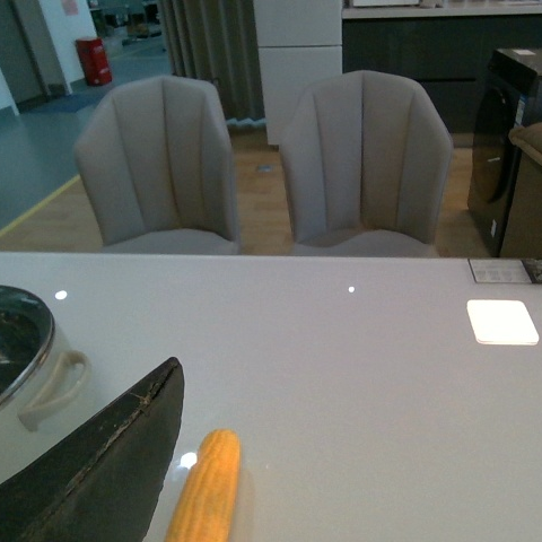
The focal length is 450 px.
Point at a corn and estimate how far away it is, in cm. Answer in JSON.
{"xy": [208, 489], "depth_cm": 37.6}
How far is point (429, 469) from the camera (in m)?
0.455
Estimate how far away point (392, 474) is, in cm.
44.8
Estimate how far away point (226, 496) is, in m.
0.380
